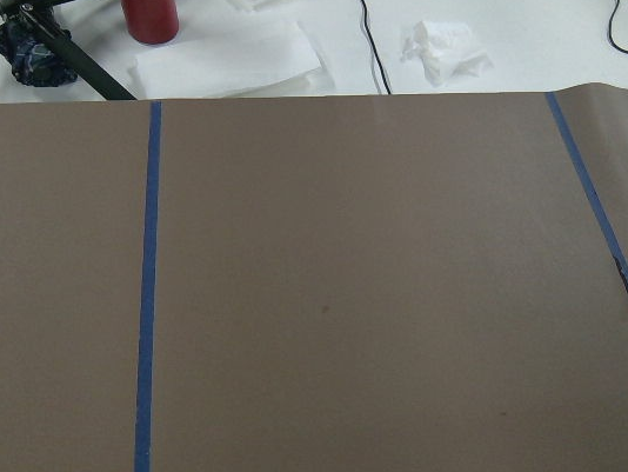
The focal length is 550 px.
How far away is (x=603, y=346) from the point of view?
1.415 ft

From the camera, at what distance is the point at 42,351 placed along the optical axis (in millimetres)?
402

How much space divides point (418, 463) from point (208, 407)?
0.502ft

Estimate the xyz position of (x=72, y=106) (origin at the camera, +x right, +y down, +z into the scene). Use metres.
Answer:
(-0.222, -0.119, 0.516)

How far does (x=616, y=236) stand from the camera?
0.49 meters

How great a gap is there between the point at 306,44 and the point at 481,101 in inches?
10.76

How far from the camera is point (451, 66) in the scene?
72.8 centimetres

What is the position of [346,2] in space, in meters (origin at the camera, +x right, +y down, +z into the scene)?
(0.046, -0.328, 0.779)

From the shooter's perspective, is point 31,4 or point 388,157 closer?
point 388,157

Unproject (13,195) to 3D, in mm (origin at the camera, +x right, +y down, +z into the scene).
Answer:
(-249, -33, 466)

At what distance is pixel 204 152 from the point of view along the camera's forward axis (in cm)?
50.1

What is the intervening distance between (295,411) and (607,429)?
0.769 ft

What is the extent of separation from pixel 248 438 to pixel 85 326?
0.15 metres

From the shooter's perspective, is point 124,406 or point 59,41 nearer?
point 124,406

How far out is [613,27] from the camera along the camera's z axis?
2.616ft

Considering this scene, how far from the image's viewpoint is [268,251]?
455 millimetres

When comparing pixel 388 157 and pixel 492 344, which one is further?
pixel 388 157

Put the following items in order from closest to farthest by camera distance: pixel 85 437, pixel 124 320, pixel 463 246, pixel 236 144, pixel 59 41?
1. pixel 85 437
2. pixel 124 320
3. pixel 463 246
4. pixel 236 144
5. pixel 59 41

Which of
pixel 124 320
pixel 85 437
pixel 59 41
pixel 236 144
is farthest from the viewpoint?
pixel 59 41

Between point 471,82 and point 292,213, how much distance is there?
38.1cm

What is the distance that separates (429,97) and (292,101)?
0.14 meters

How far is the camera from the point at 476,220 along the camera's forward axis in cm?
48.4

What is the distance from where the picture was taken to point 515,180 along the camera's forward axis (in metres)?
0.51
